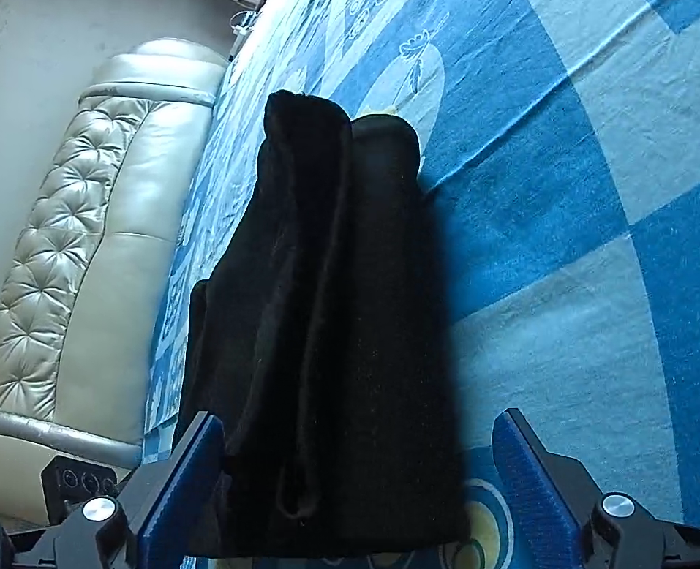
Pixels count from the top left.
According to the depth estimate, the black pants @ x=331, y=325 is 0.139 m from the camera.
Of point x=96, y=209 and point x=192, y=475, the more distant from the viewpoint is point x=96, y=209.
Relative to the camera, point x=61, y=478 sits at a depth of 0.309 m.
